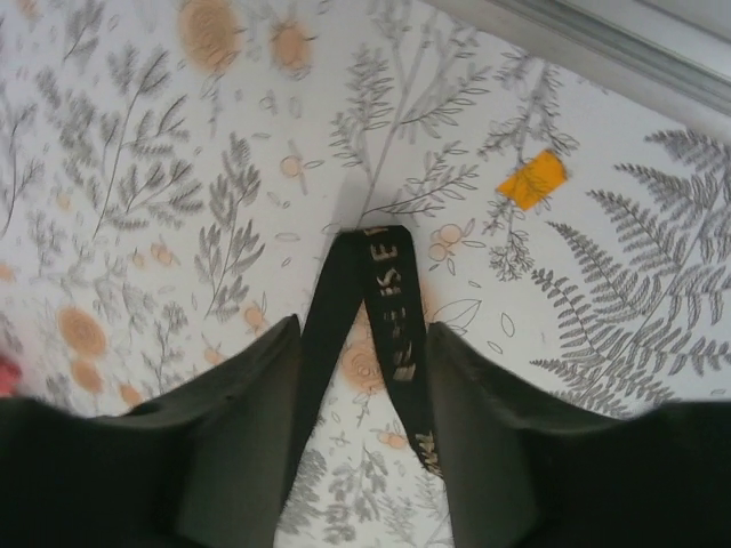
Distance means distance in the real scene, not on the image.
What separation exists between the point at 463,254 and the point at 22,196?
0.26 metres

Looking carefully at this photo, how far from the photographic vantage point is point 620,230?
0.17m

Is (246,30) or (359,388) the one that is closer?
(246,30)

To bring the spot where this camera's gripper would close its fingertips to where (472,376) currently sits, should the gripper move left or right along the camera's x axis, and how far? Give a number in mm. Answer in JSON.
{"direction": "right", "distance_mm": 24}

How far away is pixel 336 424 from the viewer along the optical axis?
264 millimetres

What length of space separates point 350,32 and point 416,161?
5.5cm

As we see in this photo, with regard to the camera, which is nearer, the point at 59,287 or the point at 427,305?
the point at 427,305

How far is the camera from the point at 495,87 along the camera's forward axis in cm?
16.4

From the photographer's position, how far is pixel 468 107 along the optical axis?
0.17 m

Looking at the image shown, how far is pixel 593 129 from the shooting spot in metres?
0.16

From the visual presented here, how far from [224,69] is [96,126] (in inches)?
3.30

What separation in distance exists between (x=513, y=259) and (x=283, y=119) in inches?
4.55

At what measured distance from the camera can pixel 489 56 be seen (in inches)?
6.33

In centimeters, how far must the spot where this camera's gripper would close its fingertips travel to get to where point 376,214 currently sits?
6.8

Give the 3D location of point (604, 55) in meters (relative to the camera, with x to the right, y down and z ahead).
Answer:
(0.082, -0.075, 0.153)

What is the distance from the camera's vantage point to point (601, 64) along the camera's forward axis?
0.15 metres

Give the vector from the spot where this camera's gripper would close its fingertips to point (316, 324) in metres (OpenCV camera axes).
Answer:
(-0.025, 0.008, 0.084)

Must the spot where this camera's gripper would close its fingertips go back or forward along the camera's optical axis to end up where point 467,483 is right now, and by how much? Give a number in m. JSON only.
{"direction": "back", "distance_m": 0.062}

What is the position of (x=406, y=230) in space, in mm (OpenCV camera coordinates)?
(17, -18, 196)

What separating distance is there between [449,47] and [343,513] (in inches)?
11.08

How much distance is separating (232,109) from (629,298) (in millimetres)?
188

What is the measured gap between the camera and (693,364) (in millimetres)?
185

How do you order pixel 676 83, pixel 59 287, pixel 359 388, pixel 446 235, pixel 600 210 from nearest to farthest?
1. pixel 676 83
2. pixel 600 210
3. pixel 446 235
4. pixel 359 388
5. pixel 59 287

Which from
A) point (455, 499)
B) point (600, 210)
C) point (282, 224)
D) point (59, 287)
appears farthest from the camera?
point (59, 287)

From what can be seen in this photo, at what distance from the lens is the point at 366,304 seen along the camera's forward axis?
203mm

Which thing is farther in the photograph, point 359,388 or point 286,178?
point 359,388

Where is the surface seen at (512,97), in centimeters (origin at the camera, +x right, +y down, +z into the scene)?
(5.3, -6.4, 16.4)
